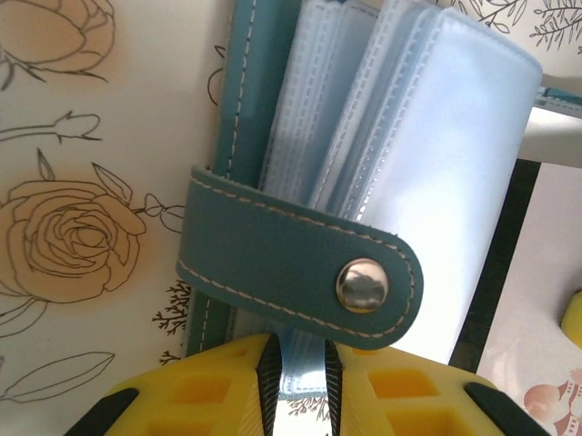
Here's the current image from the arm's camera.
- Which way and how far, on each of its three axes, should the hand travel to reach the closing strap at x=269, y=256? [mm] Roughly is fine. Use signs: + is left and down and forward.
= (6, -39, -17)
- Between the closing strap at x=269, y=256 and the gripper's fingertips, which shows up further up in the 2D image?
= the closing strap at x=269, y=256
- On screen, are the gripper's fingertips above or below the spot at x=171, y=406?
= above
